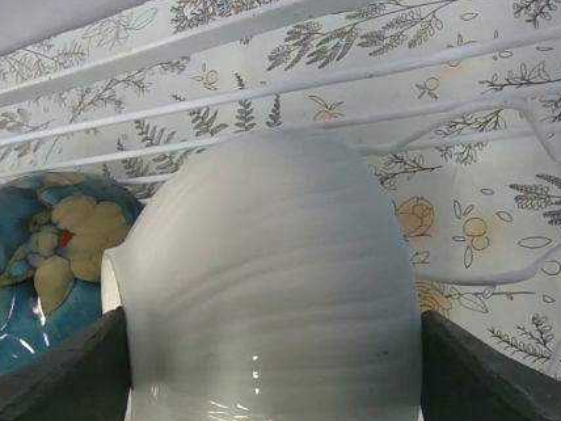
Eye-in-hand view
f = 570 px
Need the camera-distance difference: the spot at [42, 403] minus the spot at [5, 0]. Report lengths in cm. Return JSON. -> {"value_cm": -26}
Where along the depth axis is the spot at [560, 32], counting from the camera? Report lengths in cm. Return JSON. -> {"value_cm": 22}
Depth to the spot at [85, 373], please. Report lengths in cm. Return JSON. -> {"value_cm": 11}
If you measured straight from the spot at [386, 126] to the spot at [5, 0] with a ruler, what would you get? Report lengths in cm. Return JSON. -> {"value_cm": 25}
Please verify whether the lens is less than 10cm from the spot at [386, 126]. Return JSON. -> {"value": false}
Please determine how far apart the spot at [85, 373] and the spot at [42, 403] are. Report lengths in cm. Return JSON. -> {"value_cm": 2}
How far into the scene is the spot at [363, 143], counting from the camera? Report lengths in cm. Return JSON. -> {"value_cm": 26}
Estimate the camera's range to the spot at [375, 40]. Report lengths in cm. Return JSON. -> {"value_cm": 26}
